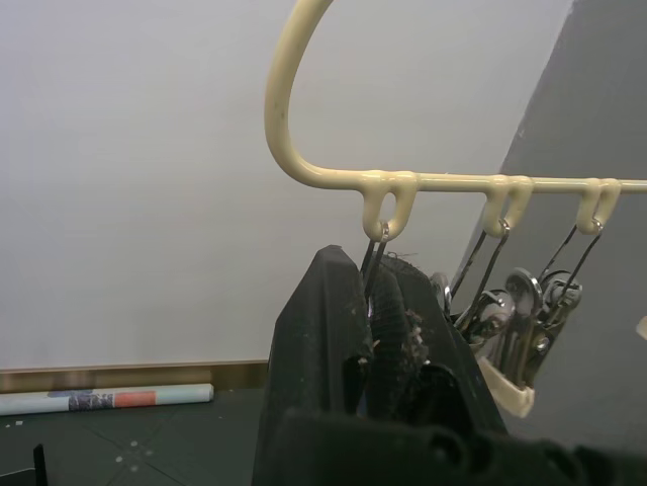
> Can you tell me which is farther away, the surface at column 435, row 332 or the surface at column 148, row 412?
The surface at column 148, row 412 is deeper.
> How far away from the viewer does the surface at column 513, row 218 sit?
14.6 cm.
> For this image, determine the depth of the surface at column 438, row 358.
6.5 cm or so.
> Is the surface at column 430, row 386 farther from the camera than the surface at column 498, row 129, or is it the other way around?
The surface at column 498, row 129.
